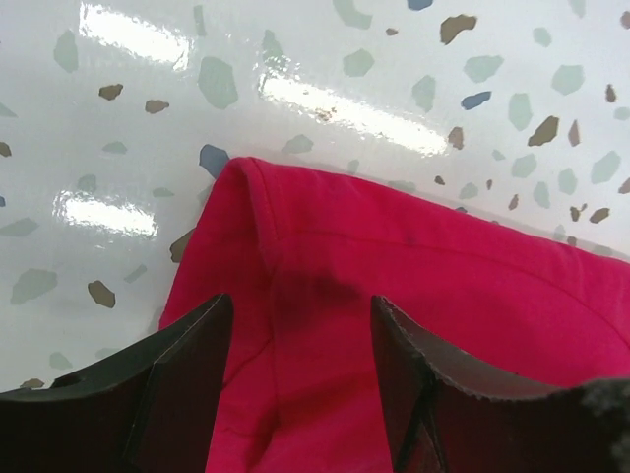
gripper advance to level with the cloth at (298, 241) (metres): 0.019
